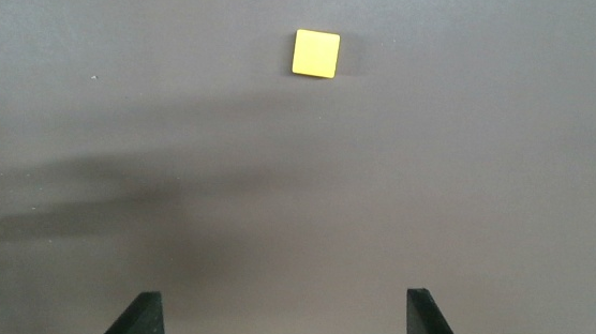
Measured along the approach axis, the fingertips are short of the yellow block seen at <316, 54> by 346 mm.
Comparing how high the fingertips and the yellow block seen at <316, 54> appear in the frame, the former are lower.
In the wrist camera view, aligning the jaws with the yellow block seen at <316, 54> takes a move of 19 mm to the right and 130 mm up.
